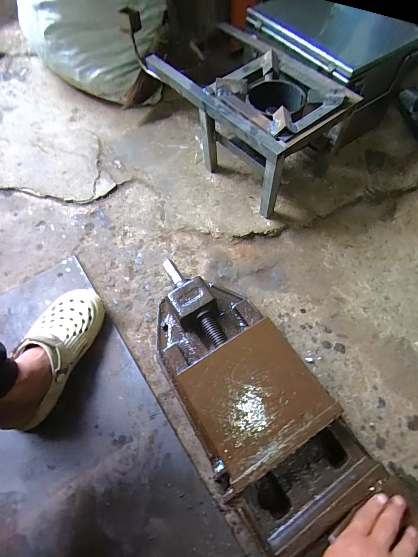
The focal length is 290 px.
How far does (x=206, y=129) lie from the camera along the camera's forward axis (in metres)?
0.662

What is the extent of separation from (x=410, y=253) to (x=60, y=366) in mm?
777

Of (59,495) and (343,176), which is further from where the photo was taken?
(343,176)

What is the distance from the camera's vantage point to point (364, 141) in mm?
806

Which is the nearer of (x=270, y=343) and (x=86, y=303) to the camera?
(x=270, y=343)

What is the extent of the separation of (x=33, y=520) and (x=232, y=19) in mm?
1388

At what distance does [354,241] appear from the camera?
2.242ft

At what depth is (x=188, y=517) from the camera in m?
0.446

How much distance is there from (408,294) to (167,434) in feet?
1.871

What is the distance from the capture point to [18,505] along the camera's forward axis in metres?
0.472

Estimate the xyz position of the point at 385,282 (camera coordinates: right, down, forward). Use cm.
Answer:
(39.0, 0.8, 63.2)

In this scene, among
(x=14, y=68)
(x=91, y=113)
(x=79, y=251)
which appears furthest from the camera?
(x=14, y=68)

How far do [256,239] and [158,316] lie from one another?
29.4 centimetres

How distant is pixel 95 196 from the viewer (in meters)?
0.791

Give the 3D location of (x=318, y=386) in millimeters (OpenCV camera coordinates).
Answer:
(163, 160, 424)

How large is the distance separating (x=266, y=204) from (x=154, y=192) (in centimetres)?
31.7

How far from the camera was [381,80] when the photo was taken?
0.643m

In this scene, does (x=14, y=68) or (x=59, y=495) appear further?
(x=14, y=68)

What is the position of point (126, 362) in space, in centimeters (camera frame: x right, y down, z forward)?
(-16.2, 16.5, 56.3)

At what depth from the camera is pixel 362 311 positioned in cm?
60.4

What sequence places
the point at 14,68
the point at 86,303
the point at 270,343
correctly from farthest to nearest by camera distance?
the point at 14,68
the point at 86,303
the point at 270,343

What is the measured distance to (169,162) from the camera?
81.1 centimetres

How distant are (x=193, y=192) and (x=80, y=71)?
577 millimetres
